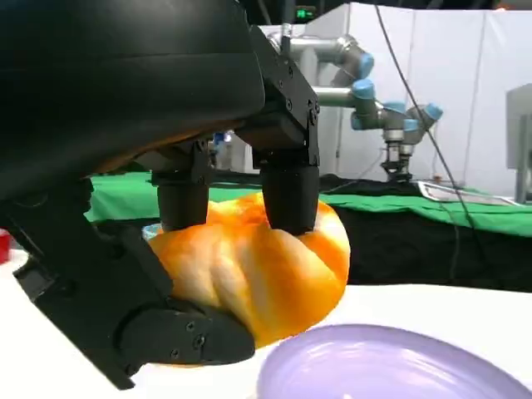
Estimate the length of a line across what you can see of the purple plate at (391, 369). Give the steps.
Real size ≈ 18.2 cm
Edges: (264, 361), (487, 361)
Size in pixels = 487 - 264 = 223 px
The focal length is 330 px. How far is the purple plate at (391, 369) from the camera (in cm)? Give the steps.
Depth = focal length · real size / size in pixels = 330 · 18.2 / 223 = 26.9 cm
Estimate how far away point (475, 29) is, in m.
1.885
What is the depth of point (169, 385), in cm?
26.3
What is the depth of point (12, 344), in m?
0.312
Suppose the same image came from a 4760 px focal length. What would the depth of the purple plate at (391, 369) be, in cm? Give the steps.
Depth = focal length · real size / size in pixels = 4760 · 18.2 / 223 = 388.5 cm
